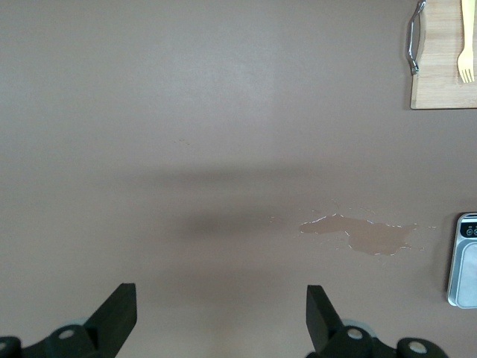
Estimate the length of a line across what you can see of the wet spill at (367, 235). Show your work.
Real size ≈ 22.1 cm
Opposite edges: (299, 227), (405, 240)
Size in pixels = √((405 - 299)² + (240 - 227)²) = 107 px
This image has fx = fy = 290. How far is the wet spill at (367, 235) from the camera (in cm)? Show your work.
Depth = focal length × real size / size in pixels = 290 × 22.1 / 107 = 59.9 cm
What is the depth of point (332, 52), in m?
0.495
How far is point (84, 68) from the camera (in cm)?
48.4
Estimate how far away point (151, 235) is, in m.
0.556
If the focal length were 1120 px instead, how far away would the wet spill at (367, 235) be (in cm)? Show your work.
Depth = focal length × real size / size in pixels = 1120 × 22.1 / 107 = 231.3 cm
